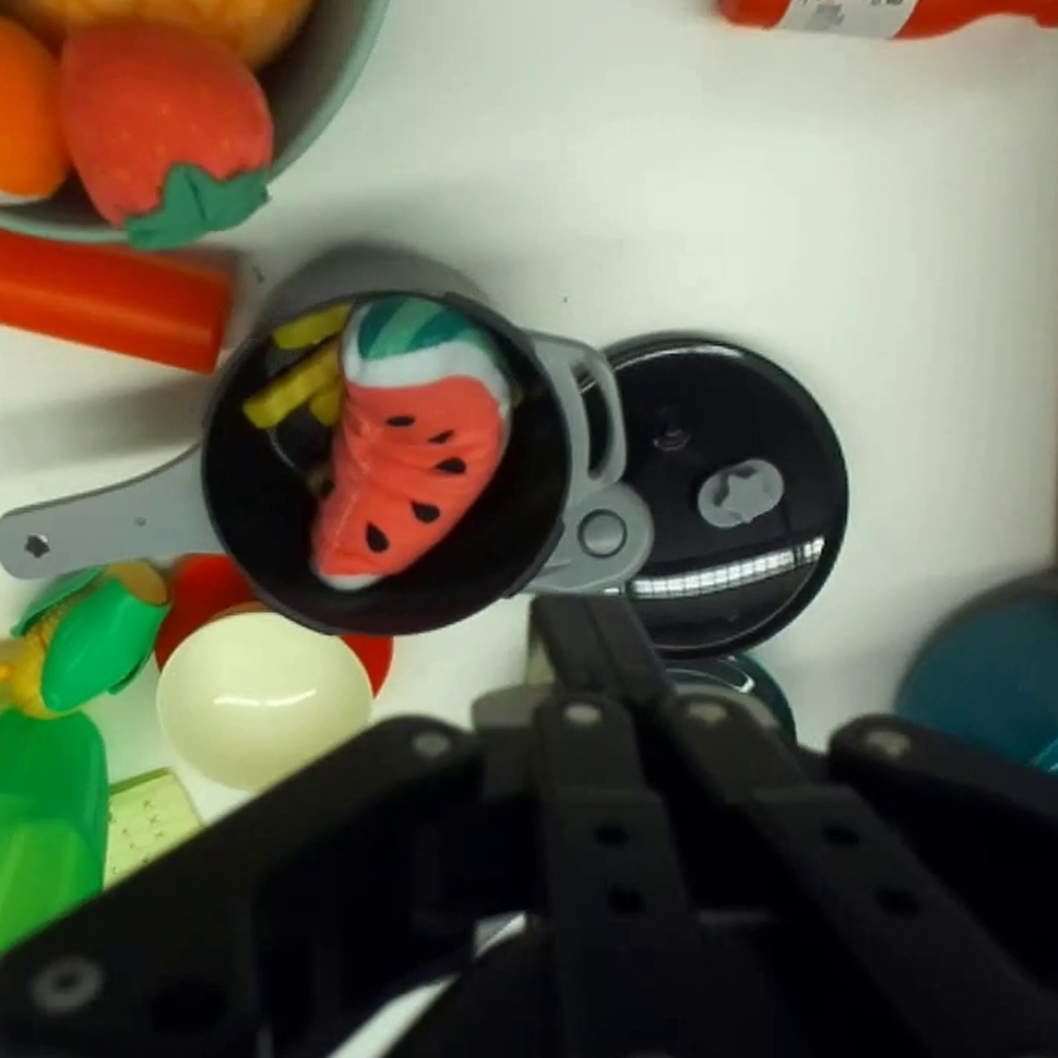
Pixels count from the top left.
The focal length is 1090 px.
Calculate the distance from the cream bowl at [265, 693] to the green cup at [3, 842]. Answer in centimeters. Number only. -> 12.4
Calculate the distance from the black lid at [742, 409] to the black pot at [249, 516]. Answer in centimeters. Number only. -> 18.3
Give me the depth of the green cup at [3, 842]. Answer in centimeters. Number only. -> 44.4
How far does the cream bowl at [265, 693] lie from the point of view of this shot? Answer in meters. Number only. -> 0.437
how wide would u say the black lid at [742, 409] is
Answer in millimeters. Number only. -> 76
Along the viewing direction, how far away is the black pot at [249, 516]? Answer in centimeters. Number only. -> 36.7
